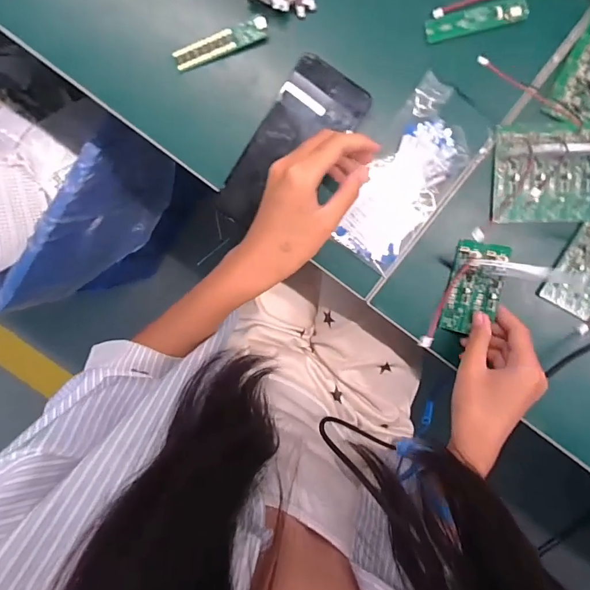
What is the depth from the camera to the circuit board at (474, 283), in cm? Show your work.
Opposite edges: (485, 243), (464, 336)
Actual span parallel to the image plane: about 8.5 cm
Span in pixels = sqrt((485 - 464)^2 + (336 - 243)^2) = 95 px
Focal length: about 410 px
Distance from the camera = focal length * actual span / span in pixels = 410 * 8.5 / 95 = 36.7 cm
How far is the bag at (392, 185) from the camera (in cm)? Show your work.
Opposite edges: (452, 87), (349, 250)
Actual span parallel to the image plane: about 16.8 cm
Span in pixels = sqrt((452 - 349)^2 + (250 - 87)^2) = 193 px
Distance from the camera = focal length * actual span / span in pixels = 410 * 16.8 / 193 = 35.7 cm
